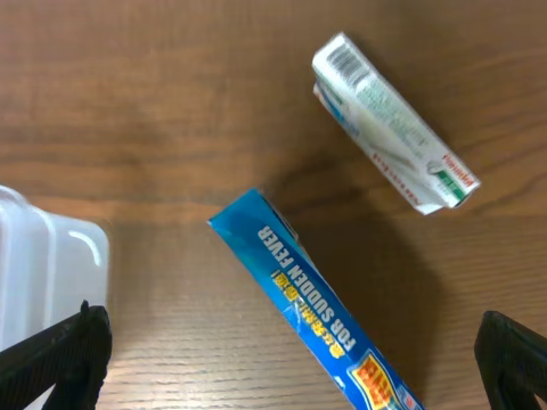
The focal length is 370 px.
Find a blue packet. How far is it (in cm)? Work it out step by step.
Location: (248, 223)
Edges: (295, 330), (336, 298)
Size in the image = √((336 - 295)² + (330 - 298)²) = 52 px
Real size ≈ 2.1 cm
Distance = focal length × real size / size in the image = 370 × 2.1 / 52 = 14.9 cm
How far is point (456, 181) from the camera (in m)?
0.204
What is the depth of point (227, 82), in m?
0.271
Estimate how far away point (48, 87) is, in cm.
27.3
